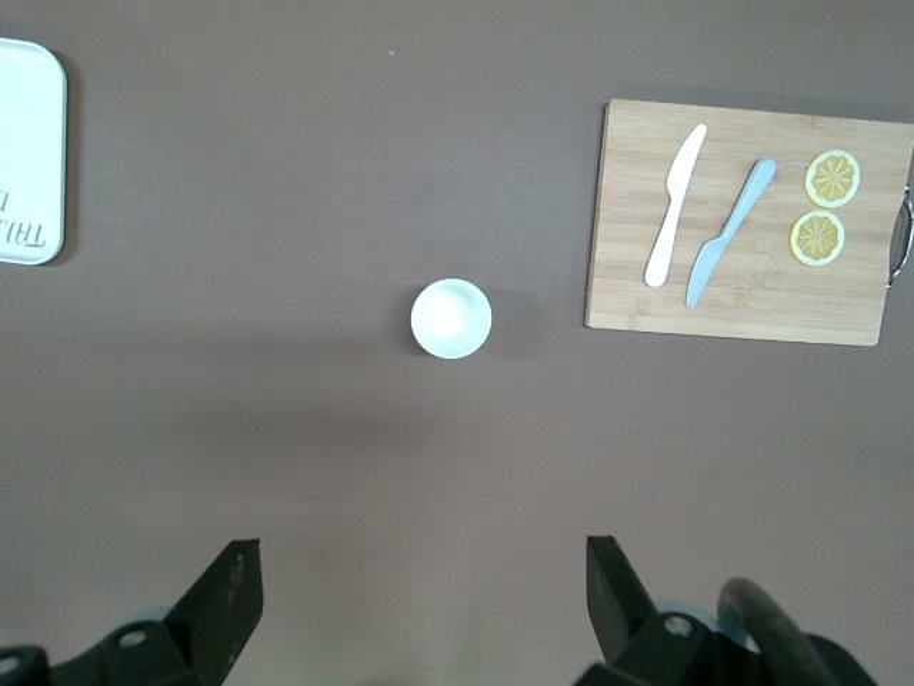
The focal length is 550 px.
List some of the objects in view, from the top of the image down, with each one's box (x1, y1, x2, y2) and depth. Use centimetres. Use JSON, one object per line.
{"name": "white tray", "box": [0, 39, 66, 264], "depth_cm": 55.9}
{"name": "wooden cutting board", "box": [586, 100, 914, 346], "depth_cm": 60.4}
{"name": "white knife", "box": [644, 124, 707, 287], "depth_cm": 58.3}
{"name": "lemon slice", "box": [805, 150, 861, 207], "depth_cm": 58.9}
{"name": "white knife", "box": [686, 157, 777, 307], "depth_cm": 58.2}
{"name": "lemon slice", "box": [790, 210, 845, 266], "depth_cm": 59.7}
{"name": "white cup", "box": [411, 279, 491, 359], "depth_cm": 53.9}

